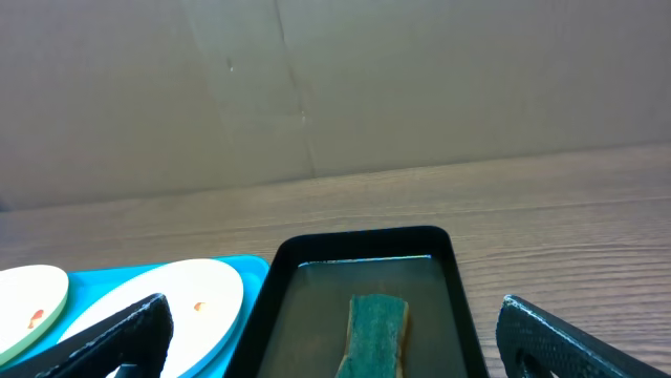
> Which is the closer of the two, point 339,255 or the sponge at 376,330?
sponge at 376,330
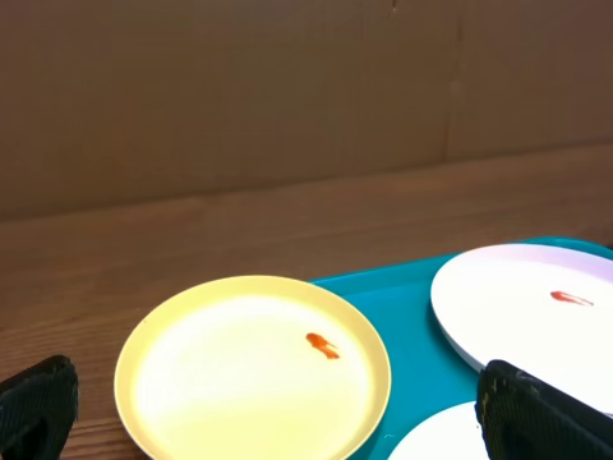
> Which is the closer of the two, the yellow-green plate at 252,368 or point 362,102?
yellow-green plate at 252,368
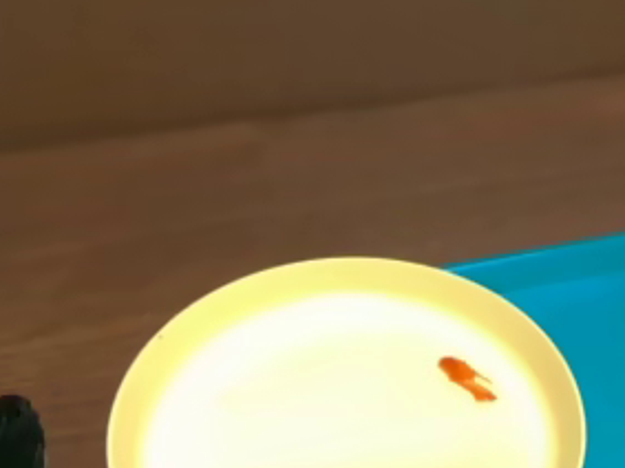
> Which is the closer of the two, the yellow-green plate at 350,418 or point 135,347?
yellow-green plate at 350,418
